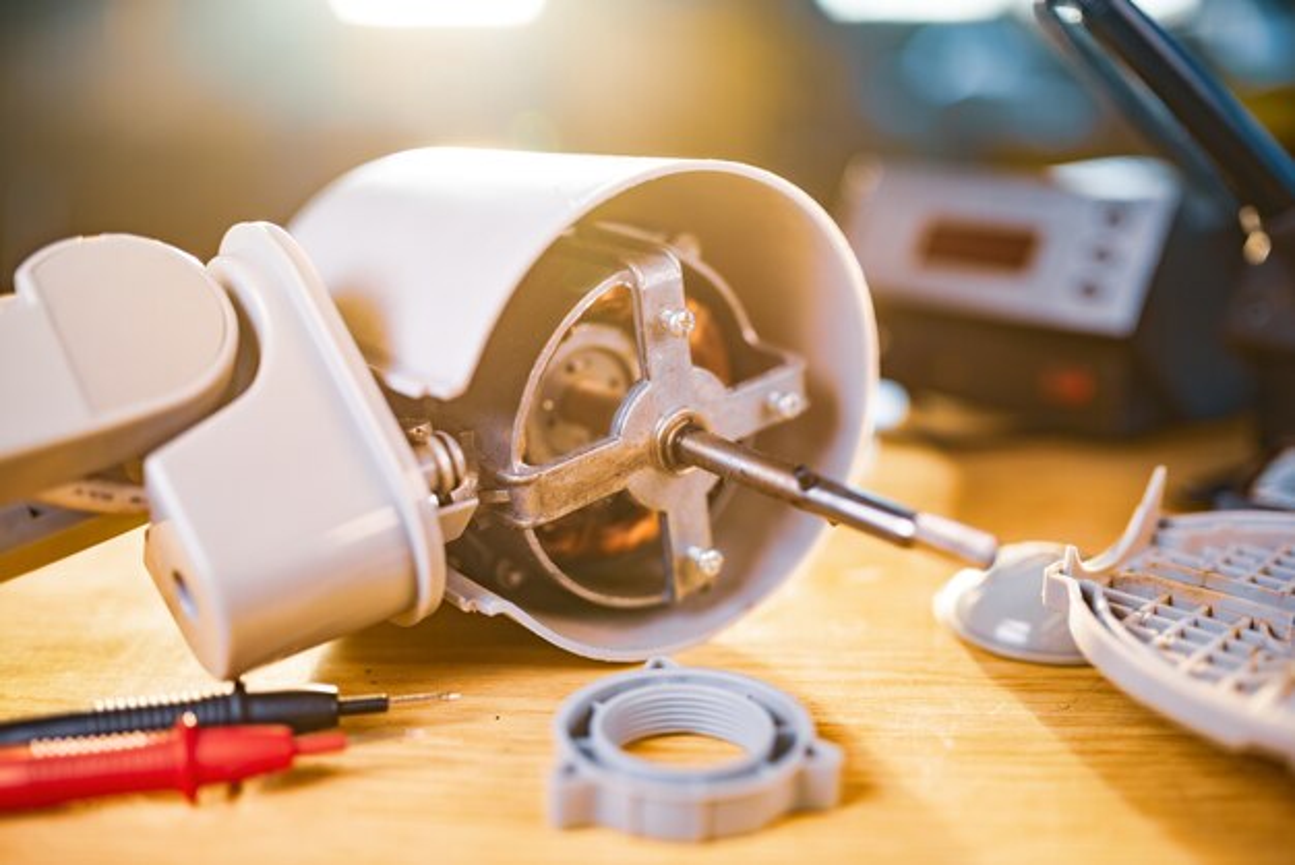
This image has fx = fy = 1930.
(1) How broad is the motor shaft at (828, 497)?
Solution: 8 mm.
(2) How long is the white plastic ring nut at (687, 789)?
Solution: 53 mm.
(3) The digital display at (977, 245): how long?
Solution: 37 mm.
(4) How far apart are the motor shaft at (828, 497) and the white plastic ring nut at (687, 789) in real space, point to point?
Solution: 70 mm.
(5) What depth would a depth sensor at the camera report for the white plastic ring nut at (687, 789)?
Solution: 352 mm.
